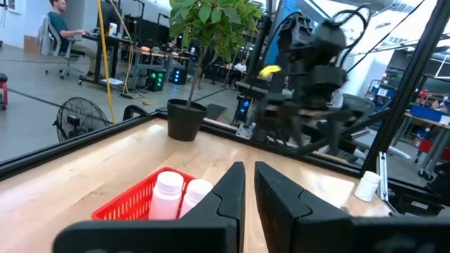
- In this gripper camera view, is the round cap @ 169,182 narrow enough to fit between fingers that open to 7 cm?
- Yes
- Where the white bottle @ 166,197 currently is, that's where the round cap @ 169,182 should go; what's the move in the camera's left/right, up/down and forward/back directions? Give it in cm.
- Left by 0.3 cm / down by 1.8 cm / back by 0.9 cm
